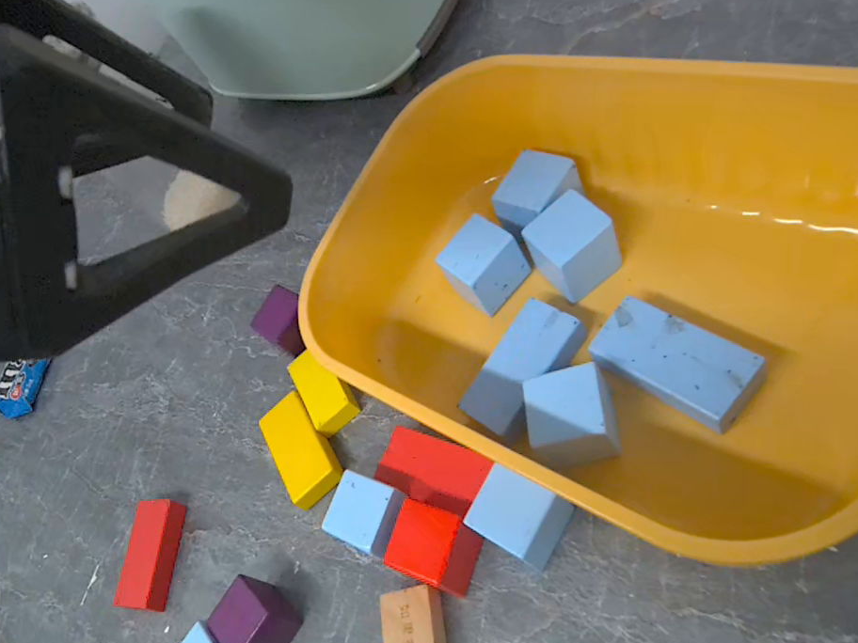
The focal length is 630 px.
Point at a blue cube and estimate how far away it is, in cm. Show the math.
Location: (659, 352)
Endpoints: (608, 318), (750, 400)
Apparent size = √((750 - 608)² + (400 - 318)²) = 164 px
Actual size ≈ 6.2 cm
Depth = focal length × actual size / apparent size = 630 × 6.2 / 164 = 23.8 cm
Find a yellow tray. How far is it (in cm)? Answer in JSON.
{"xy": [823, 202], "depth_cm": 25.1}
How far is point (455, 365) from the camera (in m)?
0.325
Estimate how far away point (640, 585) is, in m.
0.248
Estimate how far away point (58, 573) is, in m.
0.435
